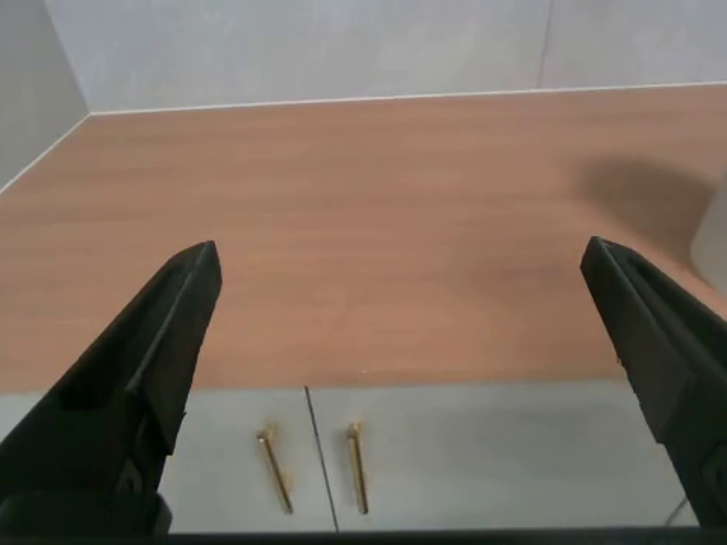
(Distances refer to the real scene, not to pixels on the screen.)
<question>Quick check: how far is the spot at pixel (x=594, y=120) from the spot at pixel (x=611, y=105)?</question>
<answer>2.9 inches</answer>
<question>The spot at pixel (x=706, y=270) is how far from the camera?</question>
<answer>17.3 inches</answer>
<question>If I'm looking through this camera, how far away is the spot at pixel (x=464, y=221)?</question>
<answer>21.3 inches</answer>
